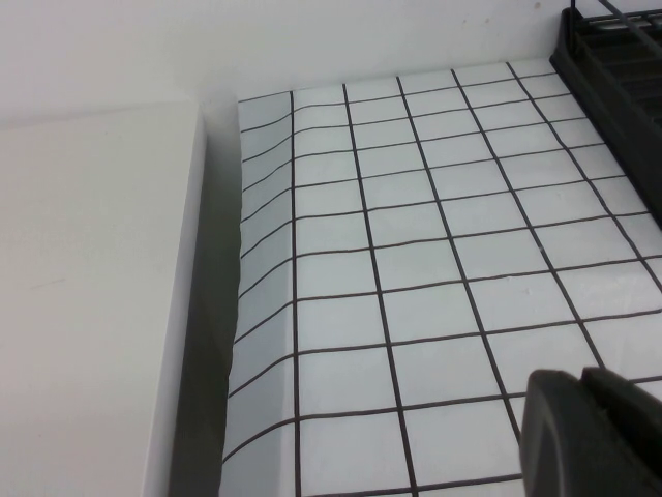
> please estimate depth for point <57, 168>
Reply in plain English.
Roughly 0.461 m from the viewpoint.
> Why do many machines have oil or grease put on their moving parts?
It reduces friction, so the parts move smoothly and wear out more slowly.
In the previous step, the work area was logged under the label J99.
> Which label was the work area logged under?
J99
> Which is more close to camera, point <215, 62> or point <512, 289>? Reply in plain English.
Point <512, 289> is the nearer one.
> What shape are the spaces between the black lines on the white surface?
They are four-sided, roughly like squares or rectangles.
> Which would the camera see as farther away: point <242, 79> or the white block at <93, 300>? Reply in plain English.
Point <242, 79> is more distant.
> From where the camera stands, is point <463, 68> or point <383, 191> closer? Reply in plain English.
The nearer one is point <383, 191>.
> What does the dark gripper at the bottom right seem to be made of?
It looks like dark plastic or rubber, though the photo doesn't make it certain.
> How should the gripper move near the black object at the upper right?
Approach it slowly and keep clear of its edges so the gripper doesn't snag or knock it.
